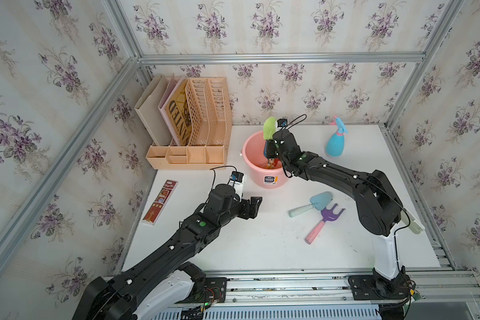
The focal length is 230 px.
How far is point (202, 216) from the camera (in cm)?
62.9
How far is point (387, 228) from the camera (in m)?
0.526
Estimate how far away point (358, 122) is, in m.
1.277
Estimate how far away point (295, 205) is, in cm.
93.8
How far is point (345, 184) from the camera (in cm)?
56.6
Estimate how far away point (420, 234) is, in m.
0.857
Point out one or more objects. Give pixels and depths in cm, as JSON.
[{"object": "beige plastic file organizer", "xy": [208, 115], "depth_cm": 107.9}, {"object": "pink yellow magazine", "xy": [174, 106], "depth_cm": 94.0}, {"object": "red brown flat box", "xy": [165, 192], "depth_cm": 95.8}]
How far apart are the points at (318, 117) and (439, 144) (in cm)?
55.2
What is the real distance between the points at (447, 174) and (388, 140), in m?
0.330
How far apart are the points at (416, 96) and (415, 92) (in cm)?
2.3
